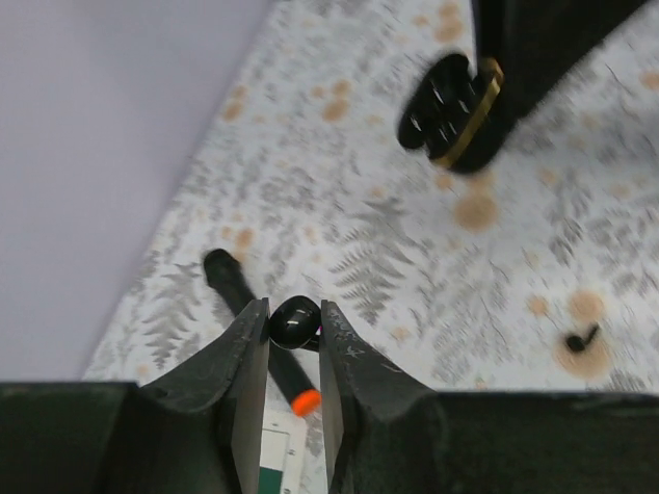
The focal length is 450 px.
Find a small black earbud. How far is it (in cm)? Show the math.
Pixel: (295, 319)
Endpoints: (293, 348), (296, 295)
Span in the image = √((296 − 293)² + (348 − 295)²) = 53 px
Actual span ≈ 1.7 cm
Depth = focal length × actual span ÷ span in the image = 450 × 1.7 ÷ 53 = 14.4 cm
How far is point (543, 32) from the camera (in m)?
0.187
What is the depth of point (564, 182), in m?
0.447
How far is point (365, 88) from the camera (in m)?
0.629
